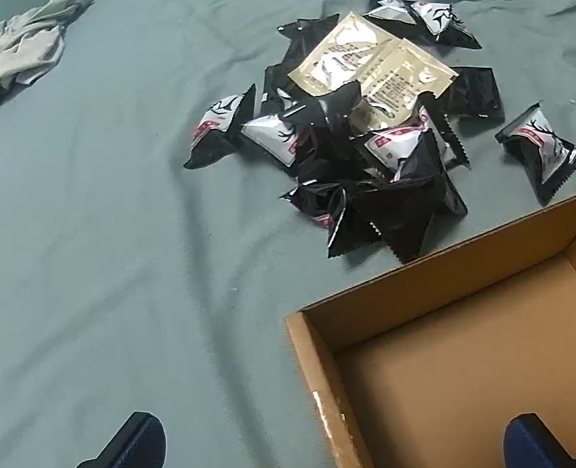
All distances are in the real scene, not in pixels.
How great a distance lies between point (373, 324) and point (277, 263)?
0.267 feet

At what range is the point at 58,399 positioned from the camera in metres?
0.249

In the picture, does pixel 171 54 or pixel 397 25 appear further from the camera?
pixel 171 54

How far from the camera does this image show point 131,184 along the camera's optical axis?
0.328 m

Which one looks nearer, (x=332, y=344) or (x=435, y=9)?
(x=332, y=344)

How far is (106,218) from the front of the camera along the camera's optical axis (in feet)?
1.044

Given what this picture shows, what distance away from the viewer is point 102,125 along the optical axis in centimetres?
39.5

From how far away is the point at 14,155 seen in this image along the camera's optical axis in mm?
442

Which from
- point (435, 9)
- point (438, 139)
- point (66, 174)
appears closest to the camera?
point (438, 139)

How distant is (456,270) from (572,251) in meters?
0.094

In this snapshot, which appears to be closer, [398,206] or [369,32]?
[398,206]

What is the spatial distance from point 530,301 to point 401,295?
91mm

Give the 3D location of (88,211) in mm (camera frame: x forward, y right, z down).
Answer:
(330, -172, -24)

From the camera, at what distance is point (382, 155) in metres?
0.245

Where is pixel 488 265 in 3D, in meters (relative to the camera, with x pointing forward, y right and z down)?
(0.186, 0.098, 0.014)

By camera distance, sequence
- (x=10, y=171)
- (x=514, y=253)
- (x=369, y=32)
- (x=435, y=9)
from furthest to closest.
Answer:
(x=10, y=171), (x=435, y=9), (x=369, y=32), (x=514, y=253)

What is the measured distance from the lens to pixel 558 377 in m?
0.178

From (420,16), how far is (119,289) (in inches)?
12.83

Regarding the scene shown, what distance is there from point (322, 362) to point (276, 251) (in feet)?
0.392

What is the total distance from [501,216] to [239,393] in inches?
7.53

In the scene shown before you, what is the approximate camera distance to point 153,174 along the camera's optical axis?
32.5cm

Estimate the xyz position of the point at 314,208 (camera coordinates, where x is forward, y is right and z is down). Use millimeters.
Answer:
(250, 16, -16)

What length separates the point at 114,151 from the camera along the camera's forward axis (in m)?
0.361
